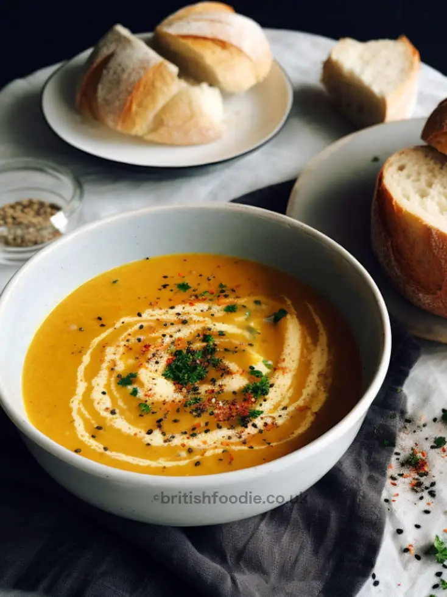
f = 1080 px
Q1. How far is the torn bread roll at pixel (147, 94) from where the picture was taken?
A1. Around 73.7 centimeters.

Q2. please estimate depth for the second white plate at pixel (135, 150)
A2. Around 76.1 centimeters.

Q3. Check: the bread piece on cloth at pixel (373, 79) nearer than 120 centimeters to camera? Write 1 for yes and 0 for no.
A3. 1

